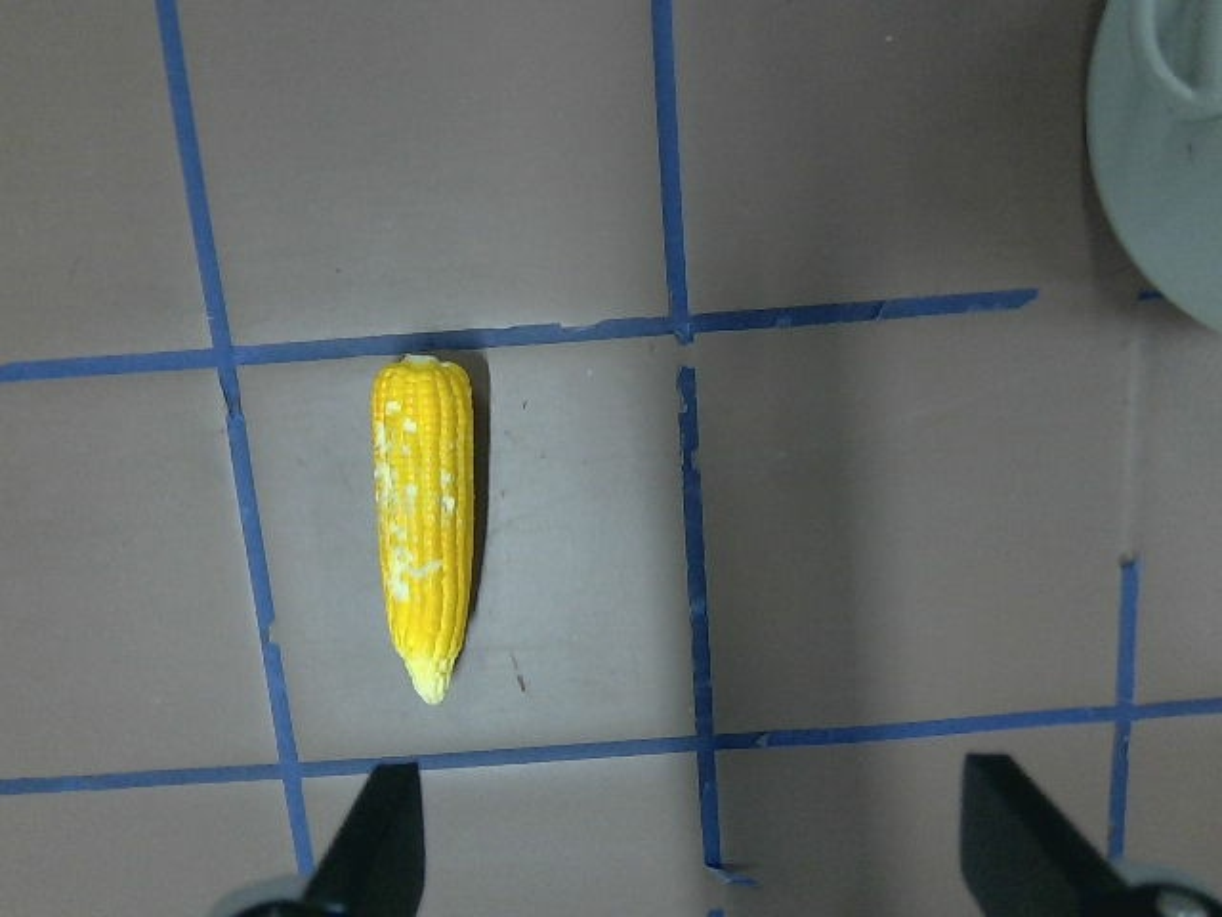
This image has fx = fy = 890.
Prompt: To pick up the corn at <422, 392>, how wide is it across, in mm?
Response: 45 millimetres

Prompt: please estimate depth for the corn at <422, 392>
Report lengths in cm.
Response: 42.1 centimetres

